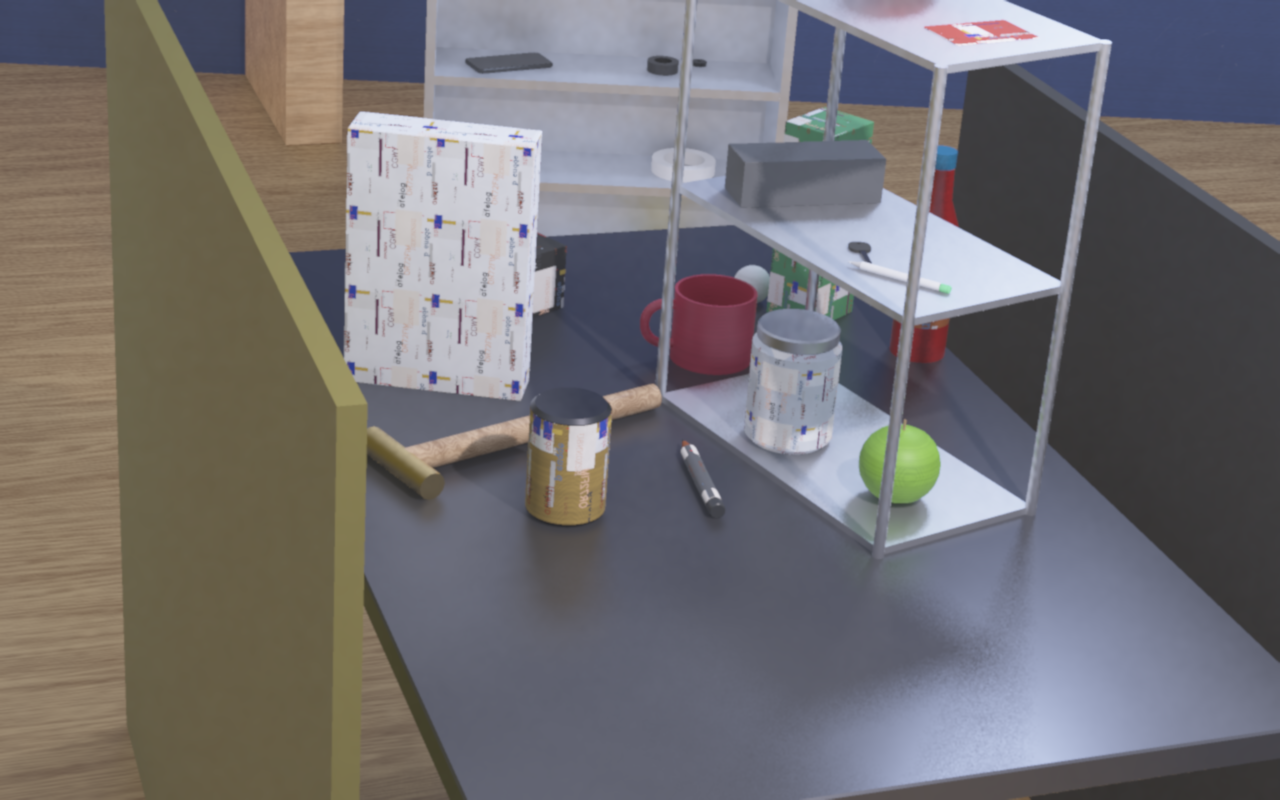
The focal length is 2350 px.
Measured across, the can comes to seven centimetres.
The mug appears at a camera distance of two hundred forty-four centimetres.
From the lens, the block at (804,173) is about two hundred twenty-five centimetres away.
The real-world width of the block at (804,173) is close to six centimetres.
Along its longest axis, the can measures thirteen centimetres.
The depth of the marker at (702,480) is two hundred twenty-one centimetres.
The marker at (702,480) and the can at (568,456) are sixteen centimetres apart.
